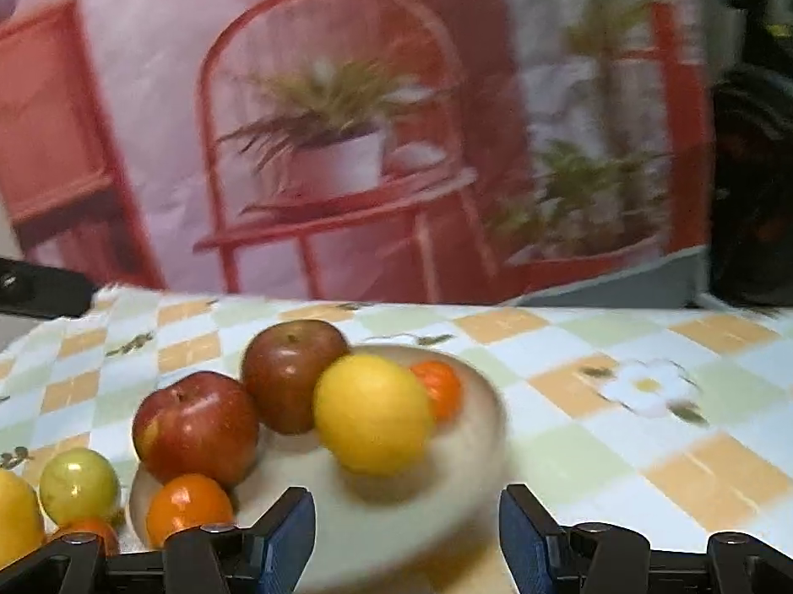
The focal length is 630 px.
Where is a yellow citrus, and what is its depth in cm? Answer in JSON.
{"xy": [373, 412], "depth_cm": 28.0}
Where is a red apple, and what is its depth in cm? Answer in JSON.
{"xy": [196, 429], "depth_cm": 28.5}
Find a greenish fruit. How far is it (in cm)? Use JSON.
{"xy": [79, 485], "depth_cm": 28.7}
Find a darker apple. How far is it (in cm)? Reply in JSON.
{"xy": [293, 374], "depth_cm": 32.6}
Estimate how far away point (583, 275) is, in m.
1.139
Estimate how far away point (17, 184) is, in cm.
78.9
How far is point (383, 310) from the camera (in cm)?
49.9
